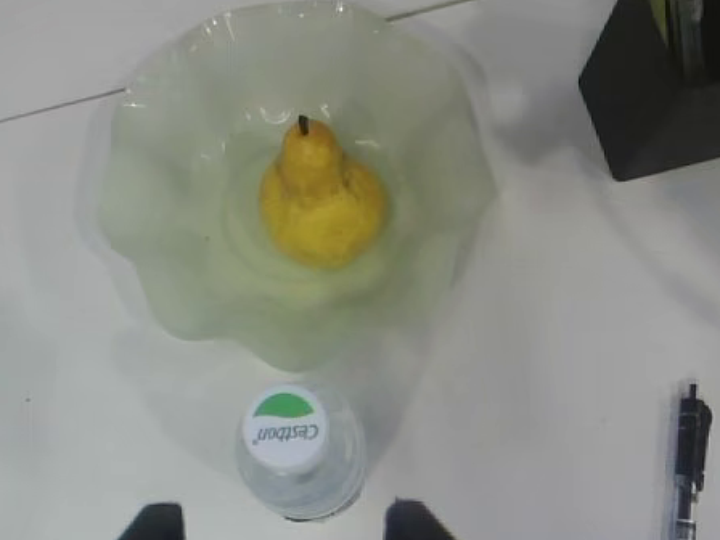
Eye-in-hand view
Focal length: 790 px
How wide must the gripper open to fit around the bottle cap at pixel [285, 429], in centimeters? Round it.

Approximately 3 cm.

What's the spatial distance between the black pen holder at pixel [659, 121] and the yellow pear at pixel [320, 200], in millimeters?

Close to 177 mm.

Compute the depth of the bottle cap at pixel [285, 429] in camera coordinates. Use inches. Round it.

Maybe 11 in.

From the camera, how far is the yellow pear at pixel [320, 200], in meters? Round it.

Around 0.42 m.

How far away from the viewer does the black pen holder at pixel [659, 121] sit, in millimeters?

I'd estimate 410 mm.

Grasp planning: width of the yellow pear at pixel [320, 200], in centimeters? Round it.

About 7 cm across.

